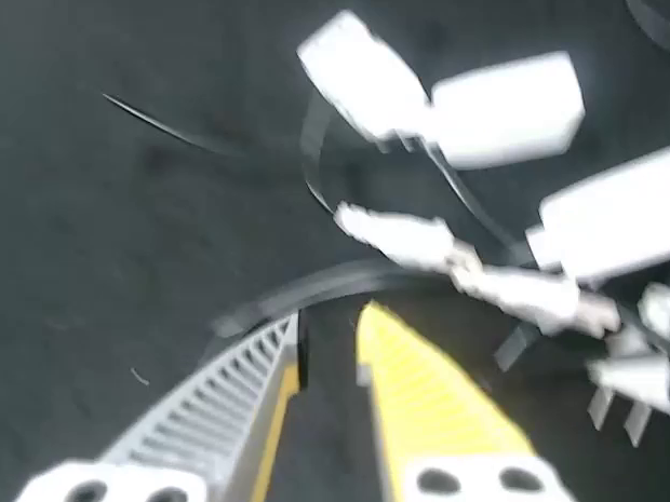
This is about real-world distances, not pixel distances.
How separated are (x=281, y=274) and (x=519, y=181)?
0.102 m

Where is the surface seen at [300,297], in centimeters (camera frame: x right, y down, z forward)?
(-1.4, 1.9, 20.2)

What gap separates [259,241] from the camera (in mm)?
209

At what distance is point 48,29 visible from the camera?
9.56 inches

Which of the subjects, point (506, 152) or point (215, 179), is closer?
point (506, 152)

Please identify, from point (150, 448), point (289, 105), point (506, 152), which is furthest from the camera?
point (289, 105)

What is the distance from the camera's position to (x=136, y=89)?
229 mm

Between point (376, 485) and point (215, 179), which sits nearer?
point (376, 485)

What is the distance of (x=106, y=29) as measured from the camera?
0.237m

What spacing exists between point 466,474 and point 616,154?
16.1 centimetres

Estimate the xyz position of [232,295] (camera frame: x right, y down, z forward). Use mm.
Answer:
(-43, 19, 208)

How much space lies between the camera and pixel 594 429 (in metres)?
0.178

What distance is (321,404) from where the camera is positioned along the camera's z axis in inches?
7.69

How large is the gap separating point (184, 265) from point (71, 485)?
0.149 metres

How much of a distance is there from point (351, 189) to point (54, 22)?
6.97 inches

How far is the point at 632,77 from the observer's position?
0.193 metres

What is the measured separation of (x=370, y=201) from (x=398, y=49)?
0.068 metres

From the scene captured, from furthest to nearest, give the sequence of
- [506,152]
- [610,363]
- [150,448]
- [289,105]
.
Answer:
1. [289,105]
2. [506,152]
3. [610,363]
4. [150,448]

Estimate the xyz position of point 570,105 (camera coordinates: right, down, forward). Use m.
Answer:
(0.084, -0.052, 0.178)

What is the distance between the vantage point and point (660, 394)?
0.170 metres

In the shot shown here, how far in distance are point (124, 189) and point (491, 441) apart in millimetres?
195

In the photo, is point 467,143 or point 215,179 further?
point 215,179

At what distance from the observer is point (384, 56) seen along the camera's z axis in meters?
0.192
